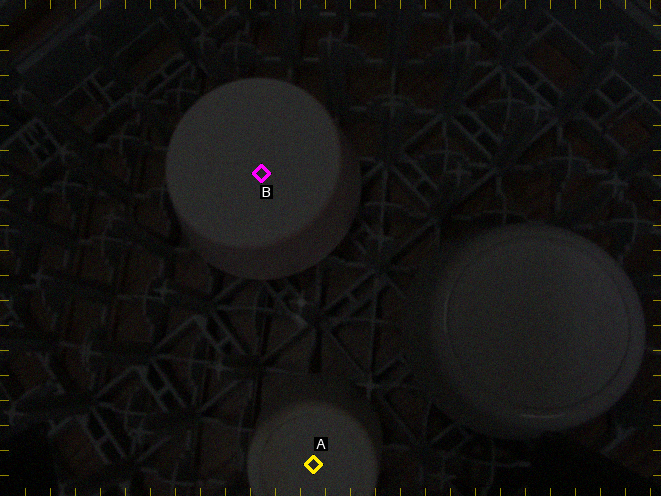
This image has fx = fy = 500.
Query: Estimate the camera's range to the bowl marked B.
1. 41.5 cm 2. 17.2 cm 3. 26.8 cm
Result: 3.
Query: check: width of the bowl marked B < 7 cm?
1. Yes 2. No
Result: 2.
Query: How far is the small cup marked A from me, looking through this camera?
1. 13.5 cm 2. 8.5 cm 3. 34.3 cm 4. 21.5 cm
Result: 4.
